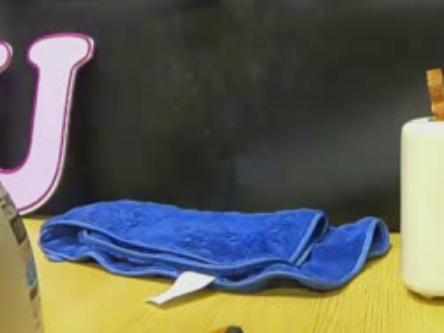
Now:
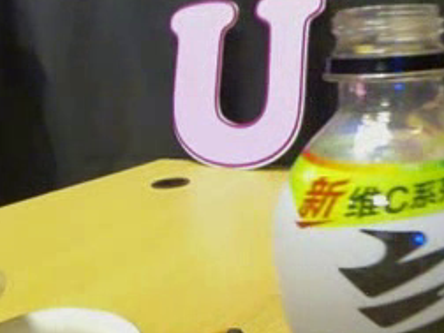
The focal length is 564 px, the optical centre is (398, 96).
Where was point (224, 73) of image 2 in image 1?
out of view
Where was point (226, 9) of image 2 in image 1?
[1, 51]
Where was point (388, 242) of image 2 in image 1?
out of view
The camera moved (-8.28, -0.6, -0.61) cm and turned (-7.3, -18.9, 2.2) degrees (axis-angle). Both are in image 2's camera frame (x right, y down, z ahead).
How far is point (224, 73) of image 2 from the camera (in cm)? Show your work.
In image 1: out of view, so can't triangulate
Depth by eye ~ 87.4 cm
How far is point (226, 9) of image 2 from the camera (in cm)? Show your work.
In image 1: (1, 51)
Lens distortion: too large to triangulate
Depth by eye ~ 84.8 cm
